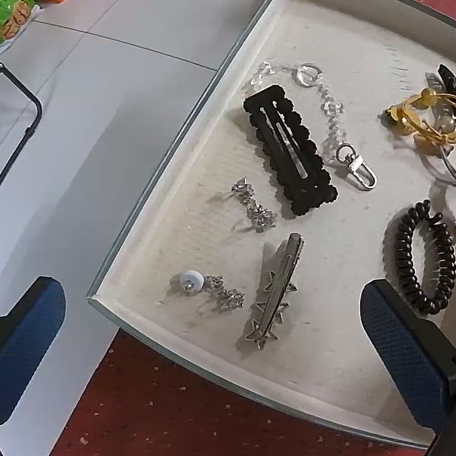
The black scalloped clip @ x=304, y=181 — how wide is it in reality in inches? Reply in plain English.
roughly 1.1 in
Kindly provide the distance between the black scalloped clip @ x=304, y=181 and the tray @ x=377, y=44. Answer in inches. Reply in plain English.
Roughly 5.5 in in a straight line.
depth of the tray
Answer in inches. Reply in plain English.
Estimated at 9.5 in.
